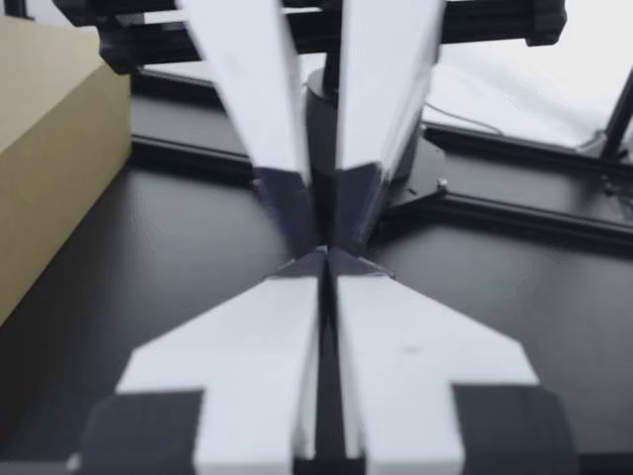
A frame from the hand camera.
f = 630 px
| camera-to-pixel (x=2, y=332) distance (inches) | 17.1 |
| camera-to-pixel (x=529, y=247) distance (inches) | 24.4 |
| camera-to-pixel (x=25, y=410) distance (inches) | 15.3 |
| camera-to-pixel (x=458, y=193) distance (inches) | 25.7 |
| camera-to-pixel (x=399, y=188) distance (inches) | 24.7 |
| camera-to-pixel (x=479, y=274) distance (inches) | 22.5 |
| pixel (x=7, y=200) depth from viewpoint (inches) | 16.2 |
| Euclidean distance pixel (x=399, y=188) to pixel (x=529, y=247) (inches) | 5.5 |
